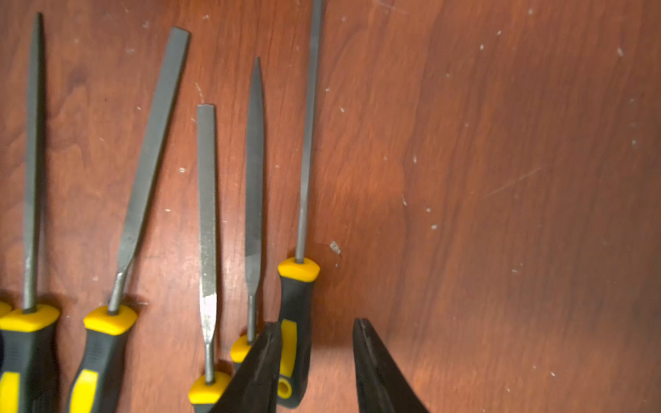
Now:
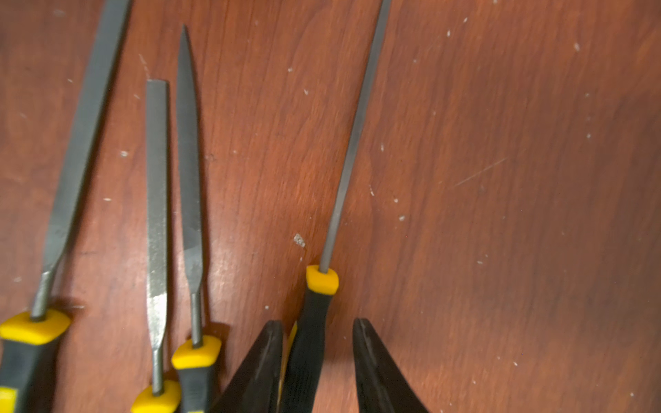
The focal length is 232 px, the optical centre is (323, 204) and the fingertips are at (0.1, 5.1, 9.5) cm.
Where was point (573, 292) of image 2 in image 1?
[616, 303]
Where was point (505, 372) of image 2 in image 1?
[542, 382]
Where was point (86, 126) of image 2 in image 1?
[152, 147]
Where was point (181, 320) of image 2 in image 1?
[229, 318]
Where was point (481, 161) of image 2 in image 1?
[515, 170]
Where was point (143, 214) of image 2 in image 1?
[197, 223]
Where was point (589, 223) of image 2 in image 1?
[635, 232]
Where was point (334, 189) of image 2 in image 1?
[369, 199]
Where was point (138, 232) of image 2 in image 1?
[193, 238]
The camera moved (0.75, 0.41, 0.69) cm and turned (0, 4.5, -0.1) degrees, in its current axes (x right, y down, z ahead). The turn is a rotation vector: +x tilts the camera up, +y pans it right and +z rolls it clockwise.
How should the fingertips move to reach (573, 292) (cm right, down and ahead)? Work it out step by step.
In image 1: (616, 303)
Lens distortion: small
With the camera's turn undone = (616, 303) rotated by (0, -4.5, 0.1) degrees = (573, 295)
Shift in y = 295 - 292 = 3 px, too small to triangulate
Estimated depth ~ 12.3 cm
Right of the camera ~ 13.3 cm
Down from the camera ~ 4.4 cm
Offset = (right, down, depth) - fingertips = (13.3, 4.4, 12.3) - (0.1, 5.1, 9.5) = (13.2, -0.7, 2.8) cm
Would the fingertips close on that exact spot? no
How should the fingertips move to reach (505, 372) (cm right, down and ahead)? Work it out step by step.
In image 1: (542, 382)
Lens distortion: small
With the camera's turn undone = (542, 382) rotated by (0, -4.5, 0.1) degrees = (510, 371)
Shift in x = 510 - 505 = 5 px, too small to triangulate
Estimated depth ~ 12.4 cm
Right of the camera ~ 9.8 cm
Down from the camera ~ 8.4 cm
Offset = (right, down, depth) - fingertips = (9.8, 8.4, 12.4) - (0.1, 5.1, 9.5) = (9.7, 3.3, 2.9) cm
Would the fingertips close on that exact spot? no
